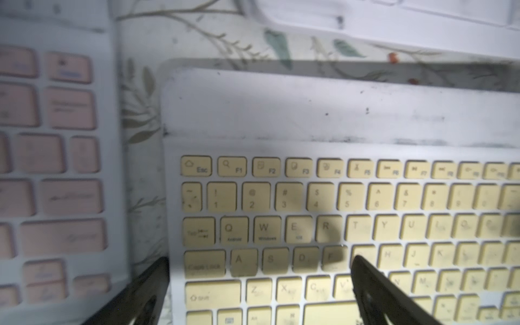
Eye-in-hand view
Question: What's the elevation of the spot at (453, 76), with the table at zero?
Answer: It's 0.000 meters up.

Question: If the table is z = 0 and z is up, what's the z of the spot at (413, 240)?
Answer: It's 0.022 meters up.

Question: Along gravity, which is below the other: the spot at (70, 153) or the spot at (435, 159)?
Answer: It's the spot at (70, 153).

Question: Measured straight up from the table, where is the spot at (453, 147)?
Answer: Its height is 0.021 meters.

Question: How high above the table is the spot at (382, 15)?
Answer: It's 0.015 meters up.

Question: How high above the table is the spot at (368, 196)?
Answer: Its height is 0.017 meters.

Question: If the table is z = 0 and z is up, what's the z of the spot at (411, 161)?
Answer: Its height is 0.019 meters.

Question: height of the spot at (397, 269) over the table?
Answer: It's 0.022 meters up.

